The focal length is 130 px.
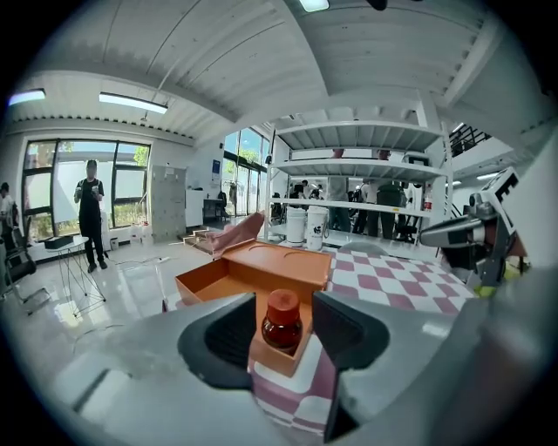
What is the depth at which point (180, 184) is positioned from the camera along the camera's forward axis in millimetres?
2682

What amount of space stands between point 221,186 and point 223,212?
0.898m

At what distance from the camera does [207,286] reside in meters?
0.257

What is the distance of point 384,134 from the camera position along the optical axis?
3.392 feet

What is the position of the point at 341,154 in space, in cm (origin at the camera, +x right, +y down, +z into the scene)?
(90.0, -110.4, 178.5)

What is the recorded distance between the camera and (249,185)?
5.483 meters

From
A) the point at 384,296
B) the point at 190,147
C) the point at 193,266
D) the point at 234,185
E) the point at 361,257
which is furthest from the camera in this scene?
the point at 234,185

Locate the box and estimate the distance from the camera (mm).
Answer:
[253,272], 260 mm

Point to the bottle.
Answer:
(282, 321)

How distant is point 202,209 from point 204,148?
188.7 centimetres

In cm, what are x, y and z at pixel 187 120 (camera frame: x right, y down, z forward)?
(-207.2, -231.3, 204.3)

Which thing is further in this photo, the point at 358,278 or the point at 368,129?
the point at 368,129

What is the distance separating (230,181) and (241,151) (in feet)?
4.538

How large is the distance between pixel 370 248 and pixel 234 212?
5.020 m

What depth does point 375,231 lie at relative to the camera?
5.642 ft

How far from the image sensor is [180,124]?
210.2cm

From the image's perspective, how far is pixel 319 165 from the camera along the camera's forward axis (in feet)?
4.299

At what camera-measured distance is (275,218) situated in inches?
218.83

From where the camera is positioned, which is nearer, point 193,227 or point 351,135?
point 351,135
